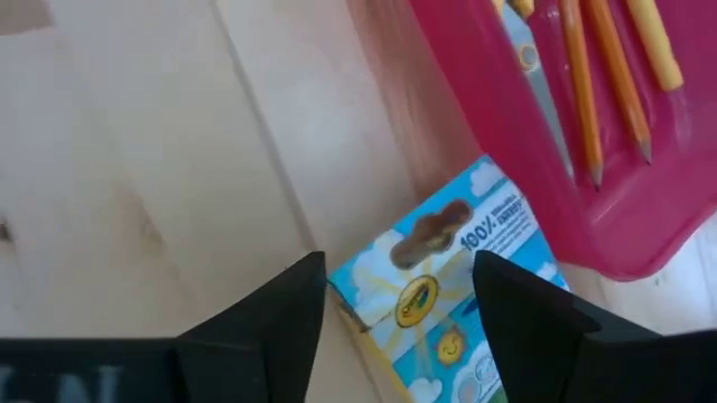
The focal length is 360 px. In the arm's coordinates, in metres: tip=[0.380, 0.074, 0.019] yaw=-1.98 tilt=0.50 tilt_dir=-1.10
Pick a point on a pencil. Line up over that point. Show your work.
Pencil: pixel (611, 49)
Where the gripper would land: (392, 264)
Error right in the image ~ 0.121 m
Error up in the image ~ 0.093 m
Image right, in the arm's axes = (cos(yaw), sin(yaw)) = (cos(-1.98), sin(-1.98)) = (-0.398, -0.917)
Image up, in the arm's axes = (-sin(yaw), cos(yaw)) = (0.917, -0.398)
Move = error right * image right + error up * image up = 0.121 * (-0.398, -0.917) + 0.093 * (0.917, -0.398) = (0.037, -0.148) m
Goal = tip + move = (0.380, 0.074) + (0.037, -0.148) = (0.417, -0.074) m
Length of the move = sqrt(0.037**2 + (-0.148)**2) = 0.153 m
Already lined up (within 0.02 m)? 0.153 >= 0.02, so no
